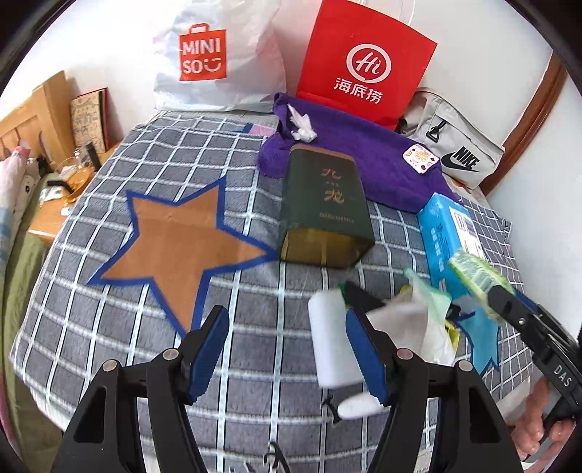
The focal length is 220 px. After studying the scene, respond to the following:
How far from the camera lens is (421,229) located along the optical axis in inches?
11.56

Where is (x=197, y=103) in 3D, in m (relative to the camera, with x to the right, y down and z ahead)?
(-0.164, -0.270, 0.316)

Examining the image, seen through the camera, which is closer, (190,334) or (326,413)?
(190,334)

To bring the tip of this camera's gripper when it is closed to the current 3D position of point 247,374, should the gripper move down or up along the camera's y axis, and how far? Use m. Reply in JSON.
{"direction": "down", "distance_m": 0.065}

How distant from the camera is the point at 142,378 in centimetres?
6.1

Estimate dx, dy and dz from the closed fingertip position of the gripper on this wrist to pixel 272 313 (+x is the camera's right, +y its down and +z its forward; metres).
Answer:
(-0.013, 0.019, 0.063)

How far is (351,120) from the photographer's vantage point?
1.237ft

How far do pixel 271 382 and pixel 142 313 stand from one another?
12.9 cm

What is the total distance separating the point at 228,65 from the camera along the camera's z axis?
24.1cm

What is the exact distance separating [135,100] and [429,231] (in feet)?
2.526

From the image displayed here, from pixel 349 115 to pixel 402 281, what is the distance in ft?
1.089

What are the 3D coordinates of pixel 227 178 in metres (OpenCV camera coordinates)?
(-0.075, -0.093, 0.262)

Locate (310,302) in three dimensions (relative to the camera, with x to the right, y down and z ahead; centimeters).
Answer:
(2.0, 4.4, 19.1)

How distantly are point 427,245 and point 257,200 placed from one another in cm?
23.9

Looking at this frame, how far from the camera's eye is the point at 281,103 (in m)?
0.326

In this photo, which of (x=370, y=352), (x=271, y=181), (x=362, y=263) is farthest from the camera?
(x=271, y=181)

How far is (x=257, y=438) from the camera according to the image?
134 mm

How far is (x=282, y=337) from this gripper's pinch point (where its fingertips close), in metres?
0.065

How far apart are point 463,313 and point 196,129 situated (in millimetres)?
492

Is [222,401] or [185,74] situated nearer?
[222,401]

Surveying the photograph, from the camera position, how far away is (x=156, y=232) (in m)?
0.204

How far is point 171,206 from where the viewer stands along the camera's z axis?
0.222 metres

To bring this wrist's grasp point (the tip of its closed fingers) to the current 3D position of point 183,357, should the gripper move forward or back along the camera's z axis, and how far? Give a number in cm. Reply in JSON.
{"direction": "back", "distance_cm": 6.0}

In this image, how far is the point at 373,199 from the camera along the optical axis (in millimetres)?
293

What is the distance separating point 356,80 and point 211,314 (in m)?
0.447

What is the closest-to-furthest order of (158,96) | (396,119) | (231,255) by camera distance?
1. (231,255)
2. (158,96)
3. (396,119)

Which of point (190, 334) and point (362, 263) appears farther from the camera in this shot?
point (362, 263)
